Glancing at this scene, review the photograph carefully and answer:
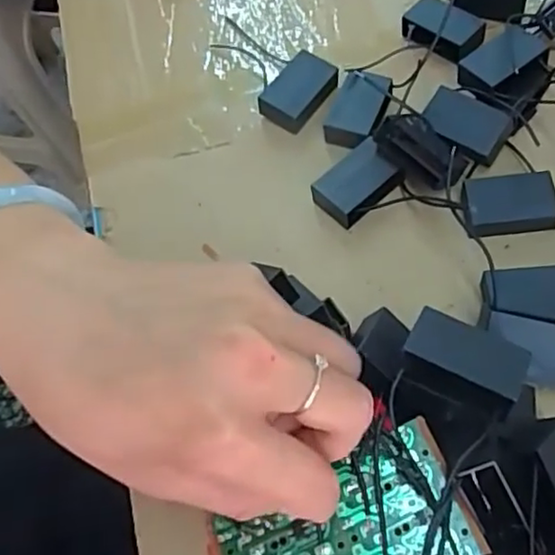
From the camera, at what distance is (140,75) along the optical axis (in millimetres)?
427

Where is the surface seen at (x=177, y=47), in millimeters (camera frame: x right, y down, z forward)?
(-67, -160, 433)

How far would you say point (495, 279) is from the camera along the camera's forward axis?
0.314 metres

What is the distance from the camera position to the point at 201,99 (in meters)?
0.409

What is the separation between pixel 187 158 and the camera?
0.395 m

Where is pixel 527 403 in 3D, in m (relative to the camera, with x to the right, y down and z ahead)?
(0.114, 0.055, 0.287)

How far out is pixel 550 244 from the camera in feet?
1.103

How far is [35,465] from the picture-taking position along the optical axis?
2.675 feet

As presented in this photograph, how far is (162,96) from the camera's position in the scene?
41.6 centimetres

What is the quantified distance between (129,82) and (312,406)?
29.2 centimetres

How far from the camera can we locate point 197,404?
196 millimetres

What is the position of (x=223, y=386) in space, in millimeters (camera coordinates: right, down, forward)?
(-14, 30, 195)

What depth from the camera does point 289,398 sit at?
0.212 meters

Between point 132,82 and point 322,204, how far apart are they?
0.166m
